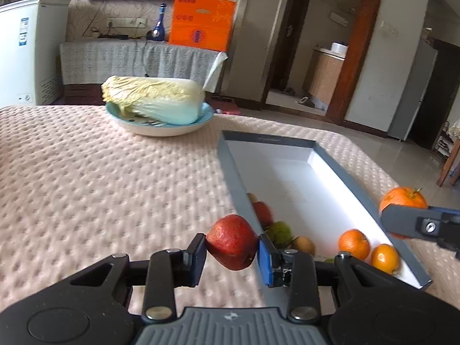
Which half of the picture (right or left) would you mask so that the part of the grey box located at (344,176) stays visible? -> left
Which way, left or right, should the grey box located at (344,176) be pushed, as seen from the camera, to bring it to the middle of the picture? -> left
